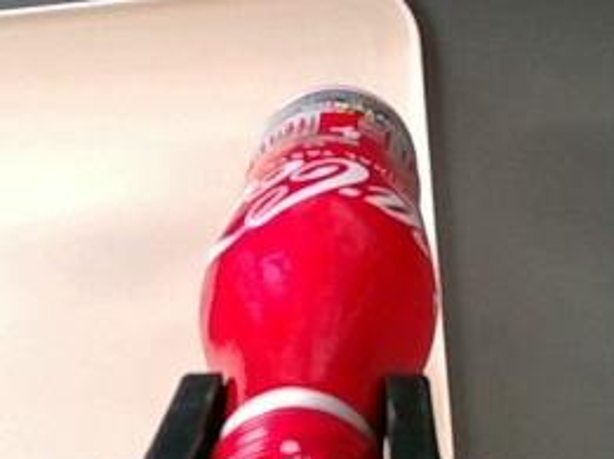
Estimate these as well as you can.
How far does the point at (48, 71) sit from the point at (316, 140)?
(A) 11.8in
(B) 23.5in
A

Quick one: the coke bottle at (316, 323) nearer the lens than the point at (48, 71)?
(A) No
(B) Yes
B

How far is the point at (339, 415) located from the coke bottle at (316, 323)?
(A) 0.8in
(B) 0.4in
A

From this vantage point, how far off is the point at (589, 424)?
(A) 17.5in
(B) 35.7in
A

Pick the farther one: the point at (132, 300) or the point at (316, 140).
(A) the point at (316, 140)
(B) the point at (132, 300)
B

